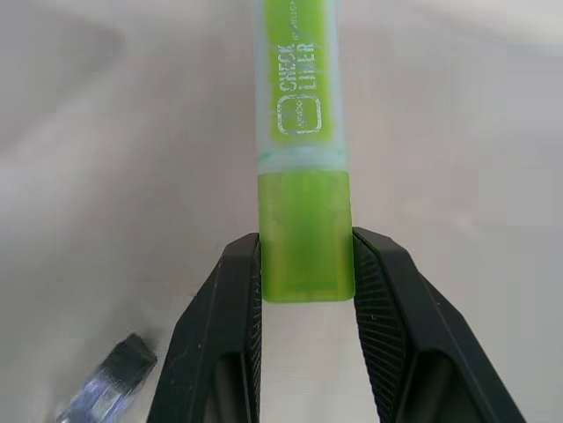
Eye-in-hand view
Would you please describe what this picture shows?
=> A green highlighter is positioned between two black gripper fingers above a pale, blurry surface, with part of a dark-tipped object at the lower left.
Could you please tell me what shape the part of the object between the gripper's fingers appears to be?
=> It looks roughly rectangular, with a flat end.
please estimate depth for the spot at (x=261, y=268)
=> about 3.5 inches
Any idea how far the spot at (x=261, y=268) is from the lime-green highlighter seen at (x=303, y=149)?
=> about 1.2 inches
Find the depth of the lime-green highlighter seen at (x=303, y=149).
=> about 3.4 inches
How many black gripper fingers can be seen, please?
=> There are two black gripper fingers in view.
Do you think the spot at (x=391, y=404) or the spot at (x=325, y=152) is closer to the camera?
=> the spot at (x=391, y=404)
